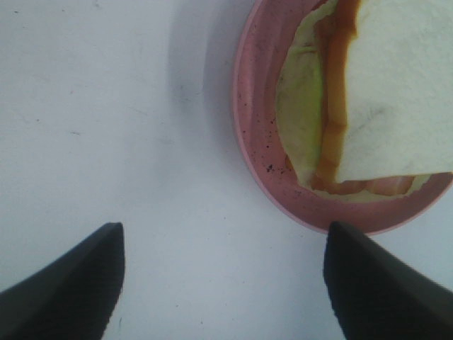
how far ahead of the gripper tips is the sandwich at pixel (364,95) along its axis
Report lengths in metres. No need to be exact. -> 0.12 metres.
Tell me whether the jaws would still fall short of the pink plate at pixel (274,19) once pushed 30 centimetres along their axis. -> No.
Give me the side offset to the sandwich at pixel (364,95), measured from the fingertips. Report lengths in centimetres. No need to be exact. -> 9 centimetres to the right.
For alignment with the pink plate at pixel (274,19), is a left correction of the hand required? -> No.
